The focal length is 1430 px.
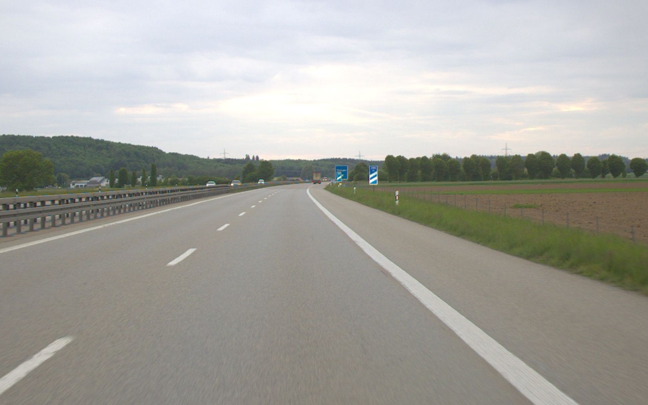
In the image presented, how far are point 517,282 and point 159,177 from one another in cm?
5313

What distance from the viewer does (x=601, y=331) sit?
14636mm

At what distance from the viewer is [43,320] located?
49.8 ft

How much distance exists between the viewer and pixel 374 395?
33.5 ft

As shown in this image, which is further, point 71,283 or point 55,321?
point 71,283

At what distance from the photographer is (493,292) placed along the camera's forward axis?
64.1ft

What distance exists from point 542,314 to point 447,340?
120 inches

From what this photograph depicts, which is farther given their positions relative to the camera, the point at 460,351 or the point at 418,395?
the point at 460,351

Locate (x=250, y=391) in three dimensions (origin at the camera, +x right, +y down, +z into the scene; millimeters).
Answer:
(-532, 1356, 10322)

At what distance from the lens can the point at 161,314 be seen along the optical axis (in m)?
16.0

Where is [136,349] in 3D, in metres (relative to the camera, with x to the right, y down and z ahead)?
(-1.68, 1.30, 12.73)

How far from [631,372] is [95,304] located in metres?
7.69

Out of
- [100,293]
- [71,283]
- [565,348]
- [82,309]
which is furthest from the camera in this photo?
[71,283]

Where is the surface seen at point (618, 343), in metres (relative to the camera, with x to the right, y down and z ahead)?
(2.79, 1.32, 13.60)

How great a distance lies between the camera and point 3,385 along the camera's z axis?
34.2ft

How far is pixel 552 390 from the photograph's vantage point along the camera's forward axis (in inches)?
414

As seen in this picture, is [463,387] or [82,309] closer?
[463,387]

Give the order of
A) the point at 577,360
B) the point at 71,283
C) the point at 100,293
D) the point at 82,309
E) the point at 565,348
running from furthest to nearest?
the point at 71,283 → the point at 100,293 → the point at 82,309 → the point at 565,348 → the point at 577,360

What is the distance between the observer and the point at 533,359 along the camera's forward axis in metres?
12.3

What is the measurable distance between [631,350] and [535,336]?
4.09ft

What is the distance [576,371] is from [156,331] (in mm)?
4545

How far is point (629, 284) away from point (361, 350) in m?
9.12

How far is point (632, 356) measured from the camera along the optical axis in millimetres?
12613
